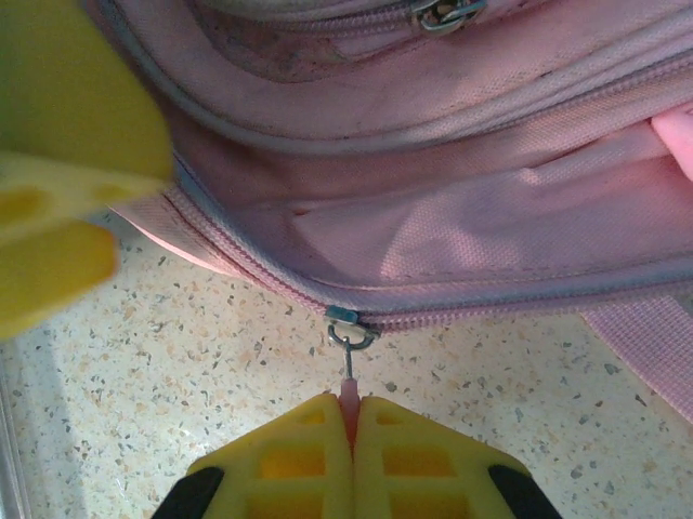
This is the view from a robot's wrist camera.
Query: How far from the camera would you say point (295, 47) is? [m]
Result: about 0.112 m
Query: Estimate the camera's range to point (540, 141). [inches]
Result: about 4.3 in
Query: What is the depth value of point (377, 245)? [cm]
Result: about 9.9 cm
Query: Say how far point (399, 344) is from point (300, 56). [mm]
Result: about 96 mm
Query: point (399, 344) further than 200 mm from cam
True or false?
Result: false
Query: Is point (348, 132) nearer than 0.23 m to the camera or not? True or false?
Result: true
